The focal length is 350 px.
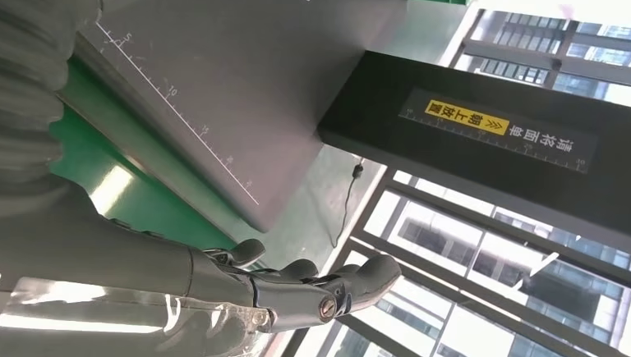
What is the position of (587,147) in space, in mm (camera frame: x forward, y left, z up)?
(299, -226, 26)

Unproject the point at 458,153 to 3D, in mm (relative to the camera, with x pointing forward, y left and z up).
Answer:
(327, -130, 23)

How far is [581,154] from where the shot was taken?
0.979 ft

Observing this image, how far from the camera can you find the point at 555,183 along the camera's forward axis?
29.6 cm

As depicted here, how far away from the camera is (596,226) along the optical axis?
0.285 m

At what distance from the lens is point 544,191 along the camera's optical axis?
29.8cm

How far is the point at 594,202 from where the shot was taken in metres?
0.286

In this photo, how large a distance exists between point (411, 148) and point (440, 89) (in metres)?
0.073

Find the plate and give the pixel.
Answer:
[228,84]

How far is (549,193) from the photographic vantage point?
0.296 metres

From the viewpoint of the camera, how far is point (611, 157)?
0.291 metres

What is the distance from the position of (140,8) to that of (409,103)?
0.261 meters

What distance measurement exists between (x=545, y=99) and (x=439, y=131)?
97 millimetres

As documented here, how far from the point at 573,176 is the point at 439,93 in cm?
13.7

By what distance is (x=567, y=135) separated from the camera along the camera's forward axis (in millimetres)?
307
